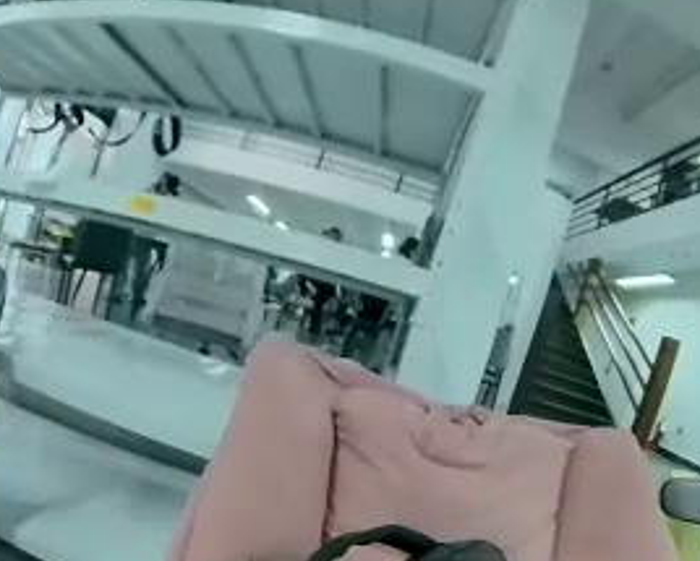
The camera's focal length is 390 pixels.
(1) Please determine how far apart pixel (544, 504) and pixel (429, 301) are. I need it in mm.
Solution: Just about 399 millimeters.
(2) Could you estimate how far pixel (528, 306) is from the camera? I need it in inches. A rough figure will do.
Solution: 125 inches.
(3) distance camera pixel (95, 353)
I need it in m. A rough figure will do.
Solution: 0.99 meters, roughly.
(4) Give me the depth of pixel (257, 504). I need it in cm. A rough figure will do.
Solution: Close to 35 centimeters.
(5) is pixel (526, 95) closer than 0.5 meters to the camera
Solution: no
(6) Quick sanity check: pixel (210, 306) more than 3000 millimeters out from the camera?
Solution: no
